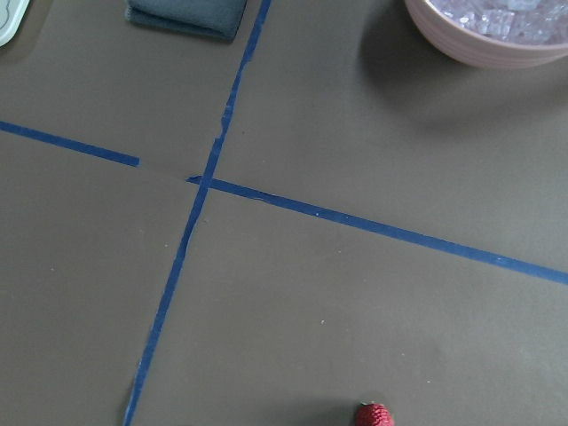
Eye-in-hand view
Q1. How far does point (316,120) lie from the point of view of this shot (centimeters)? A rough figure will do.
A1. Depth: 40 centimeters.

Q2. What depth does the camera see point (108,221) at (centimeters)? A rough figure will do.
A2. Estimated at 40 centimeters.

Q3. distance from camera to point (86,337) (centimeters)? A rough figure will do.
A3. Estimated at 38 centimeters.

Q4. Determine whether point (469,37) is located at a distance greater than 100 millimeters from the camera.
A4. yes

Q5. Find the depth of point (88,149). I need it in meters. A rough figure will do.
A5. I'd say 0.42 meters.

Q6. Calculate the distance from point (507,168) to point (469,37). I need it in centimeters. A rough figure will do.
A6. 13 centimeters

